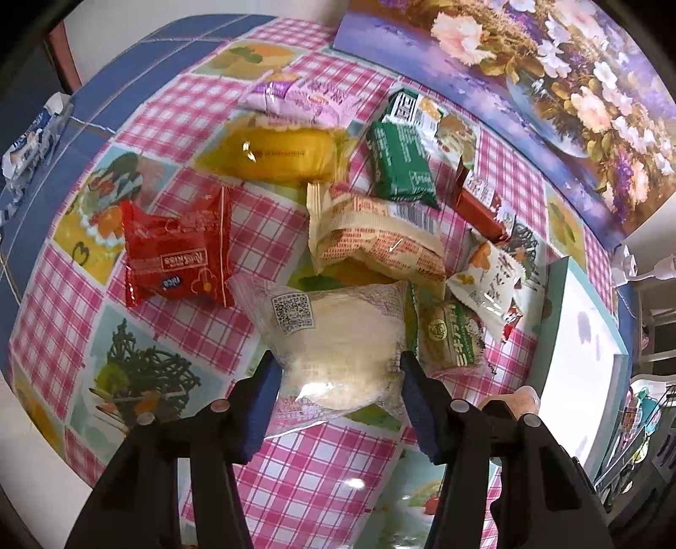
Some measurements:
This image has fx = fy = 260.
> Let me know whether the yellow bag at (275, 154) is farther from the camera than 20 centimetres.
No.
> camera to the white bun at (334, 325) distance pls
12.4 centimetres.
> Judging from the image, how far is the white bun at (334, 325) from the green bar at (399, 163)?
14.0 centimetres.
> Which is farther away in this picture, the red packet at (178, 254) or the point at (404, 508)?
The point at (404, 508).
> Depth estimate for the beige bread pack at (376, 245), please.
14.8 centimetres.
> I need to know if the green bar at (399, 163) is closer than 10 centimetres to the camera.
No.
> how far away is the point at (342, 270) from the camera in this shot
18.2 centimetres.
